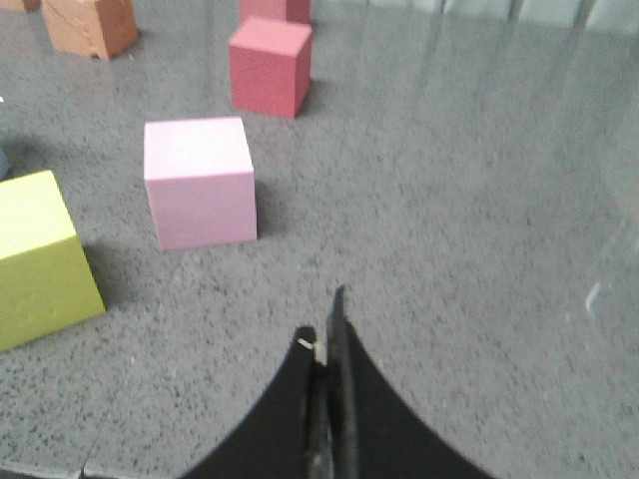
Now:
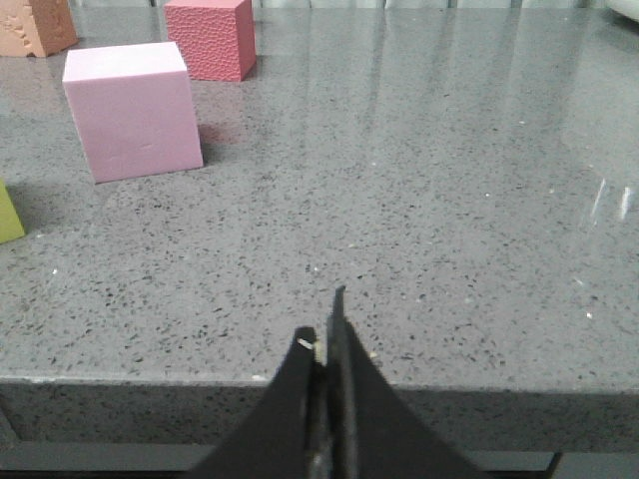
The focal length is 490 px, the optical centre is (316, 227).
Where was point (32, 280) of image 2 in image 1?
[114, 368]
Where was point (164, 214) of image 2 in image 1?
[221, 299]
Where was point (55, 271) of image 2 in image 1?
[132, 360]
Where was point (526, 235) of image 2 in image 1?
[535, 368]
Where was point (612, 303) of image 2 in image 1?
[592, 461]
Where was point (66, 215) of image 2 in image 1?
[138, 289]
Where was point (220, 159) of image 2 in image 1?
[271, 230]
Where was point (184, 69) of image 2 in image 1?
[249, 168]
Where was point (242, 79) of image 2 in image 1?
[295, 116]
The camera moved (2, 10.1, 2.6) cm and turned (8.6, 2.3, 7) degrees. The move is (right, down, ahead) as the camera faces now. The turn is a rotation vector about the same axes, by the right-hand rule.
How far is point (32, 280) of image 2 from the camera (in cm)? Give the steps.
Same point in image 1: (114, 368)
Lens distortion: small
Without the rotation = (114, 368) rotated by (-8.6, -2.3, -7) degrees = (102, 483)
Disparity in y = 483 - 280 = 203 px
Pixels from centre = 483 - 227 = 256 px
Depth = (focal length * move down - pixels from centre * move ahead) / disparity = (490 * 10.1 - 256 * 2.6) / 203 = (4949 - 665.6) / 203 = 4283.4 / 203 = 21.1 cm
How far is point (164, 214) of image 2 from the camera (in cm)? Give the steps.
Same point in image 1: (221, 299)
Lens distortion: small
Without the rotation = (221, 299) rotated by (-8.6, -2.3, -7) degrees = (211, 390)
Disparity in y = 390 - 214 = 176 px
Pixels from centre = 390 - 227 = 163 px
Depth = (focal length * move down - pixels from centre * move ahead) / disparity = (490 * 10.1 - 163 * 2.6) / 176 = (4949 - 423.8) / 176 = 4525.2 / 176 = 25.7 cm
